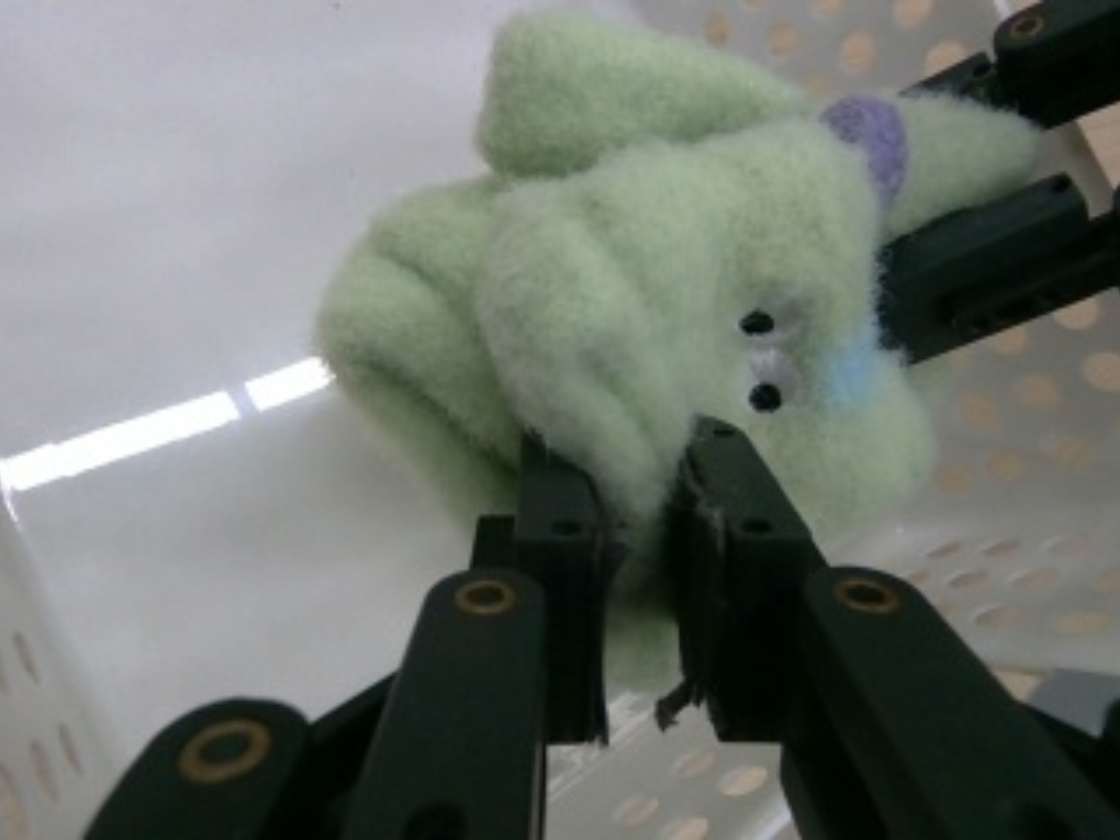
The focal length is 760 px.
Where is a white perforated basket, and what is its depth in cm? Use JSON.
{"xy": [138, 540], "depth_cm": 14.0}
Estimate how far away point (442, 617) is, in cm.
6.4
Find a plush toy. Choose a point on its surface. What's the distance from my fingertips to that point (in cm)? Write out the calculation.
Where the fingertips would meet: at (632, 470), depth ≈ 11.4 cm
Plush toy: at (614, 288), depth ≈ 8.3 cm
Forward = object depth - fingertip depth = 8.3 - 11.4 = -3.1 cm
Right of the fingertips ≈ -0.4 cm
Down from the fingertips ≈ -2.2 cm
Distance = √(forward² + right² + down²) = √((-3.1)² + (-0.4)² + (-2.2)²) = 3.8 cm
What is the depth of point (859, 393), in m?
0.10
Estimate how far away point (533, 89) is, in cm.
9.1
